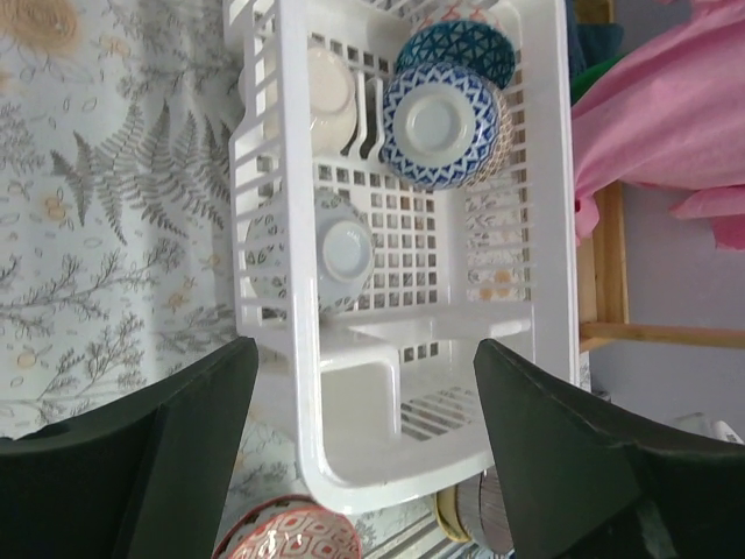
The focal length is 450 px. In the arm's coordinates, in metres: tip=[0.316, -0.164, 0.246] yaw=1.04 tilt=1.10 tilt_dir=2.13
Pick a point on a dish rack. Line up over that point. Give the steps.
Dish rack: at (292, 233)
Spot straight below the gripper: (148, 322)
Offset right in the image: about 0.027 m
Offset up in the image: about 0.049 m
Image right, in the arm's axes = (cos(yaw), sin(yaw)) = (cos(1.04), sin(1.04)) = (0.506, 0.862)
Image up, in the arm's axes = (-sin(yaw), cos(yaw)) = (-0.862, 0.506)
Move = offset right * image right + offset up * image up = 0.027 * (0.506, 0.862) + 0.049 * (-0.862, 0.506) = (-0.029, 0.048) m
Goal = tip + move = (0.316, -0.164) + (-0.029, 0.048) = (0.287, -0.116) m
Length of the move = sqrt((-0.029)^2 + 0.048^2) = 0.056 m
Lined up before the move (within 0.02 m)? 0.056 >= 0.02, so no
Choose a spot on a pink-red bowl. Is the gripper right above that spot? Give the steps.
Pink-red bowl: at (289, 539)
Spot straight below the gripper: (148, 322)
Offset right in the image: about 0.080 m
Offset up in the image: about -0.157 m
Image right, in the arm's axes = (cos(yaw), sin(yaw)) = (cos(1.04), sin(1.04)) = (0.506, 0.862)
Image up, in the arm's axes = (-sin(yaw), cos(yaw)) = (-0.862, 0.506)
Move = offset right * image right + offset up * image up = 0.080 * (0.506, 0.862) + (-0.157) * (-0.862, 0.506) = (0.176, -0.010) m
Goal = tip + move = (0.316, -0.164) + (0.176, -0.010) = (0.492, -0.174) m
Length of the move = sqrt(0.176^2 + (-0.010)^2) = 0.176 m
Lined up (within 0.02 m)? 0.176 >= 0.02, so no
